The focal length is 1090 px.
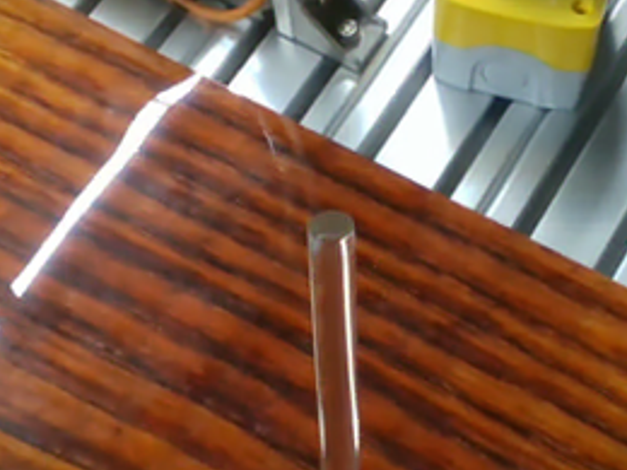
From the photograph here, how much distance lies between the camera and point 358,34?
50.8cm

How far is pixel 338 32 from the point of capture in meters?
0.503

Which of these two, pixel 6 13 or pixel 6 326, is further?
pixel 6 13

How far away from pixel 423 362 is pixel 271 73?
15.7cm

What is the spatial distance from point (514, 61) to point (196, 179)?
0.489ft

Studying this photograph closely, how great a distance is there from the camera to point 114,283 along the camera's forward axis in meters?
0.471

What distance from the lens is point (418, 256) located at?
1.532ft

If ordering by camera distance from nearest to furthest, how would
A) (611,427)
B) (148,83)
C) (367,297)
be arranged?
(611,427)
(367,297)
(148,83)

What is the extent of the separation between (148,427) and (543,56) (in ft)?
0.739

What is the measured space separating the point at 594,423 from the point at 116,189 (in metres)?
0.229

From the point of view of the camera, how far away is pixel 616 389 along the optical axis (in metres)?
0.438

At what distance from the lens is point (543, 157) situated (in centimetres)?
48.4

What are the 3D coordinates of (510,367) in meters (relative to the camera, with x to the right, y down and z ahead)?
(0.081, 0.055, 0.445)

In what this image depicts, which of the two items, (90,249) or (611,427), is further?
(90,249)

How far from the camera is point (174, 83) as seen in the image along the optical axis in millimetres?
510

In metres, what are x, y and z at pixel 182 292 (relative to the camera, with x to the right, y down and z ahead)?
(-0.056, 0.025, 0.467)

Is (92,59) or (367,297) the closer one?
(367,297)

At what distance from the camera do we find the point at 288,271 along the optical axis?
468 millimetres

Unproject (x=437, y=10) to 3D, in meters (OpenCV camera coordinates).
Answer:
(0.052, -0.094, 0.458)

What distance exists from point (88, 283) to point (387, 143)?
0.145 metres

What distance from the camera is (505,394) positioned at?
440 mm

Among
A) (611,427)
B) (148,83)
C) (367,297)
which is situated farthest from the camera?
(148,83)

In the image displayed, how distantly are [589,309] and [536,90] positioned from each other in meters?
0.101
